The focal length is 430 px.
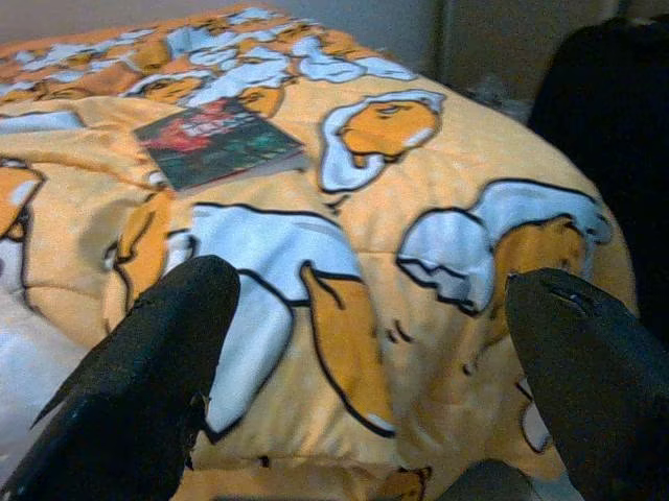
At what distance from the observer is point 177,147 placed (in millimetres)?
481

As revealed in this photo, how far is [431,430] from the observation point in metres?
0.468

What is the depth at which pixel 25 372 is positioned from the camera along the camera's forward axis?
331 millimetres

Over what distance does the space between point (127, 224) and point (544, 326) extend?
0.364 m

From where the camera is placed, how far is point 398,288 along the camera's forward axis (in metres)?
0.393

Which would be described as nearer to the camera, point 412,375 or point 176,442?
point 176,442

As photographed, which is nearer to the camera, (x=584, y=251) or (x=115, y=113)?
(x=584, y=251)

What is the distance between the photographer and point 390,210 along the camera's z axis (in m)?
0.421

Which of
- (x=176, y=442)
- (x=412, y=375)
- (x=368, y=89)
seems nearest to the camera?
(x=176, y=442)

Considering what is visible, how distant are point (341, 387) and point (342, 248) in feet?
0.384

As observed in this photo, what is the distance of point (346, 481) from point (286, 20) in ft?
3.416

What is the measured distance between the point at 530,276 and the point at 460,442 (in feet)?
1.504

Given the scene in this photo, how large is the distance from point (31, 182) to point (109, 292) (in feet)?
0.568

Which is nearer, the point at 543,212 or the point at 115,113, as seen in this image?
the point at 543,212

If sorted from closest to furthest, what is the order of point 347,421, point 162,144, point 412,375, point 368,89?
point 347,421
point 412,375
point 162,144
point 368,89

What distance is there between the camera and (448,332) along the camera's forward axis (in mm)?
412

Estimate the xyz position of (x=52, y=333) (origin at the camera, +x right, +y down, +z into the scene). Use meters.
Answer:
(-0.231, 0.068, 0.344)

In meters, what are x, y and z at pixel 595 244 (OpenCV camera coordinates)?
(0.303, -0.006, 0.498)

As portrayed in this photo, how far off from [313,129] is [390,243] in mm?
202

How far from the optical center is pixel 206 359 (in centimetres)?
8.2

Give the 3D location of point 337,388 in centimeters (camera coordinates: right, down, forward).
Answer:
(0.0, 10.7, 32.8)

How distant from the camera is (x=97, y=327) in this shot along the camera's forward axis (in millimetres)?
333

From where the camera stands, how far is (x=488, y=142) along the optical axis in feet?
1.589
